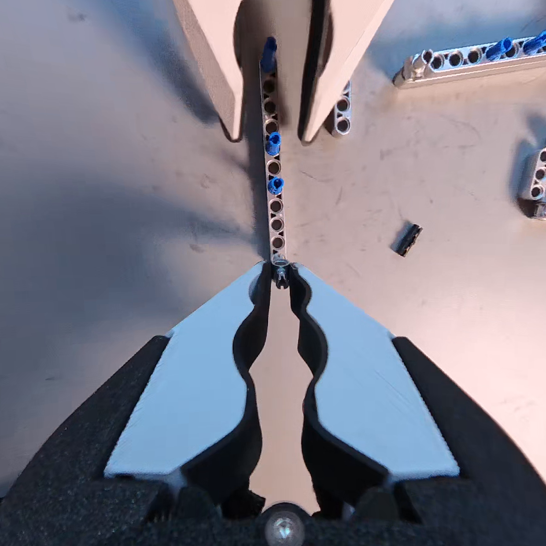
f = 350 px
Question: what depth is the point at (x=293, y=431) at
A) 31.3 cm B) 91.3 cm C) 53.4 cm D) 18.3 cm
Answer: D)

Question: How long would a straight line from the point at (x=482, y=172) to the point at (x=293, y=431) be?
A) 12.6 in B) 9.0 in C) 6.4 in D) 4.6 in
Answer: C)

